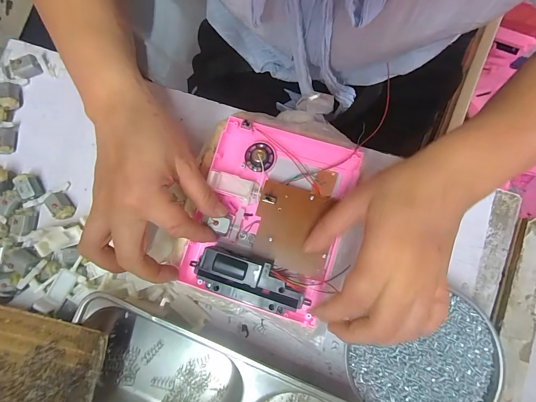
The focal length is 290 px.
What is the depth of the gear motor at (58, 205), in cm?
30.7
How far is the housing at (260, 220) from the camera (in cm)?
25.7
